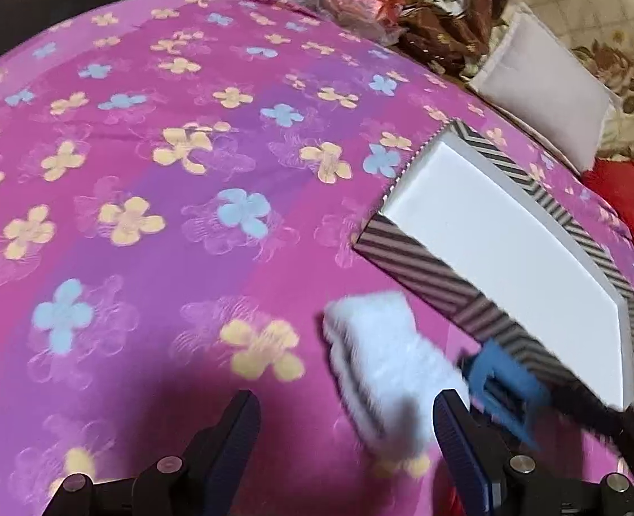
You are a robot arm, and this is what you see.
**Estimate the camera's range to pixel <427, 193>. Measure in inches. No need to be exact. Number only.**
12

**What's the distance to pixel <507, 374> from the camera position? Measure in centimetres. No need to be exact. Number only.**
17

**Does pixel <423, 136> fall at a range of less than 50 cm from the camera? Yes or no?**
yes

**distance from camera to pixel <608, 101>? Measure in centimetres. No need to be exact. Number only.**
69

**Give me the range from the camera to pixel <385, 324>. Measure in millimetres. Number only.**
159

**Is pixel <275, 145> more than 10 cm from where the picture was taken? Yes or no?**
yes

